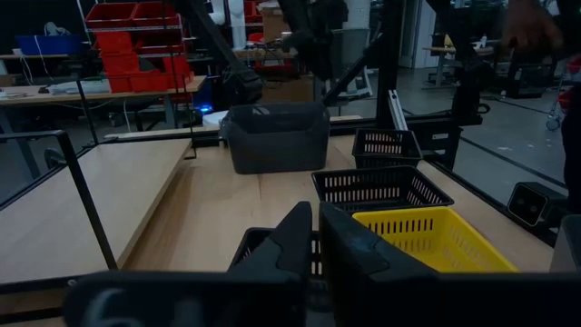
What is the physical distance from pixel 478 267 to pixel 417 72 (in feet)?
18.654

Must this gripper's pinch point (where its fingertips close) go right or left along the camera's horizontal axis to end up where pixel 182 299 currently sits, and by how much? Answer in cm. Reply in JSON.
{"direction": "left", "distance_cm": 2.3}

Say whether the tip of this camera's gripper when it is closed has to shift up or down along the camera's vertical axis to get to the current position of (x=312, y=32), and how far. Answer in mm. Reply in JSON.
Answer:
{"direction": "up", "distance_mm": 263}

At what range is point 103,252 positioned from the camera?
0.869 feet

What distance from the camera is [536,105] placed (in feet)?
12.990

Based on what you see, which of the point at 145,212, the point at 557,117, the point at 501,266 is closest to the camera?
the point at 501,266

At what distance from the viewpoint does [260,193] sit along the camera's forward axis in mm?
487

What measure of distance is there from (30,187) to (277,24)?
87.89 inches

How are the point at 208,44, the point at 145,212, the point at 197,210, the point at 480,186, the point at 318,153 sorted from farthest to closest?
the point at 480,186, the point at 208,44, the point at 318,153, the point at 197,210, the point at 145,212

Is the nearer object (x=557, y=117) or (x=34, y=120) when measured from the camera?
(x=34, y=120)

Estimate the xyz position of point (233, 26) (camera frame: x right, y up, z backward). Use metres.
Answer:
(-0.420, 0.995, -2.088)

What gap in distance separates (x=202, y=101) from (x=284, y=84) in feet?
4.296

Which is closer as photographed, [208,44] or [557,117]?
[208,44]

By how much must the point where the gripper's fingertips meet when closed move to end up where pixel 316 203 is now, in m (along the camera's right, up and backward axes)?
(0.027, -0.039, -0.344)

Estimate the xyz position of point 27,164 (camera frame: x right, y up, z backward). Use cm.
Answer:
(-219.1, 1.1, -240.5)

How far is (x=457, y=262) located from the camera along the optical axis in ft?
0.982

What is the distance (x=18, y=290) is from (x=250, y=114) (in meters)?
0.457

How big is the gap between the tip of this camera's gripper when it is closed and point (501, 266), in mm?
224

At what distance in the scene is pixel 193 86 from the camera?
7.058 feet

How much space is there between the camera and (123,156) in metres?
0.551

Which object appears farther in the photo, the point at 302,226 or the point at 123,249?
the point at 123,249

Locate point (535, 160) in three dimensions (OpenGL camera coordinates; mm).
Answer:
(2132, 52, -2553)

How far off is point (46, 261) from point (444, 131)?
84.1 centimetres

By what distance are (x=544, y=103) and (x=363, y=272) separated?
538.6 centimetres

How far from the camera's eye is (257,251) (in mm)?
69

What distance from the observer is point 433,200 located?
380mm

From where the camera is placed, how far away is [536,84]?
14.581 ft
